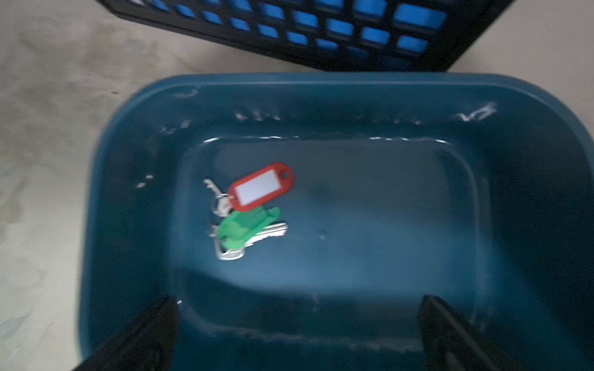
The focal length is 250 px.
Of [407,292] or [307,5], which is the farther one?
[407,292]

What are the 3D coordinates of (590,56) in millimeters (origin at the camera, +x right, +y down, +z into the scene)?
(210, -86, 175)

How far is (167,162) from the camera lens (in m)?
0.183

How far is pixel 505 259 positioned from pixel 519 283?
1.4 cm

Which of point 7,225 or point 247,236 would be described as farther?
point 7,225

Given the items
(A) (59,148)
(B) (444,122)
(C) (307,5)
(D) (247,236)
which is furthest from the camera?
(A) (59,148)

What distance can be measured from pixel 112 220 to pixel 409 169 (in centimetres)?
19.3

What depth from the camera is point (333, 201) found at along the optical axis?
0.188 m

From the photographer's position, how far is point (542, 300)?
137 millimetres

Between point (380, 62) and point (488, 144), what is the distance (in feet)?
0.276

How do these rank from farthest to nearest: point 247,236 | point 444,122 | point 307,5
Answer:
point 247,236, point 444,122, point 307,5

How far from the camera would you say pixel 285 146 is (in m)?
0.192

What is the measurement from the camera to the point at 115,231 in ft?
0.503

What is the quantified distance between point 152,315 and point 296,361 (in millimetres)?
127

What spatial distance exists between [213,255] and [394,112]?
0.157 meters

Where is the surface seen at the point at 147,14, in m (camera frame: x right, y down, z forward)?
(-0.118, -0.126, 0.194)

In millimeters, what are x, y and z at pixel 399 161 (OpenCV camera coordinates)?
(74, -17, 184)

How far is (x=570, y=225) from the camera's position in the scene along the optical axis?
0.122 meters

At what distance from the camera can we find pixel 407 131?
178 mm

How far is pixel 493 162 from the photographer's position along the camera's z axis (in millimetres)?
164

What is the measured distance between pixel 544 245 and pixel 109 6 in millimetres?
330

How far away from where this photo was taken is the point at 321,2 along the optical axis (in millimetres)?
128

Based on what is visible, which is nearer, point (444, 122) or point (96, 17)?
point (444, 122)
